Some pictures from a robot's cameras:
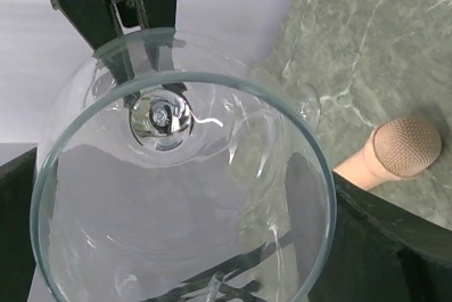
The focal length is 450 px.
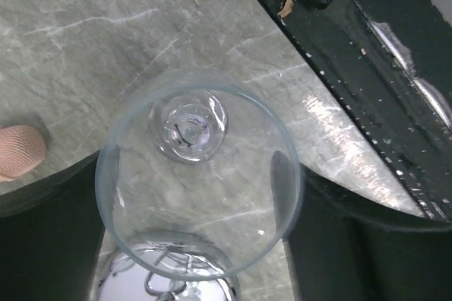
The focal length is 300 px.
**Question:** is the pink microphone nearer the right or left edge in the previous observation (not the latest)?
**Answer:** right

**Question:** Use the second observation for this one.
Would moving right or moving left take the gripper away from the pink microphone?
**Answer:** right

